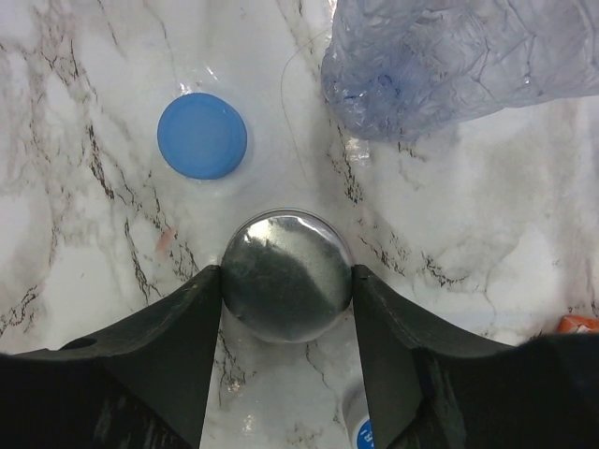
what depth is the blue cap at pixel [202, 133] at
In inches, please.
It's 5.4 in away.

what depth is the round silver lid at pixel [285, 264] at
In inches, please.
It's 5.4 in away.

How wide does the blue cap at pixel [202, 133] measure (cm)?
About 3.3 cm, judging by the image.

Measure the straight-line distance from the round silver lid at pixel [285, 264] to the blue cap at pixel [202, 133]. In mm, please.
Approximately 58 mm.

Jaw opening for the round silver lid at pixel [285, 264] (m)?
Something like 0.049 m.

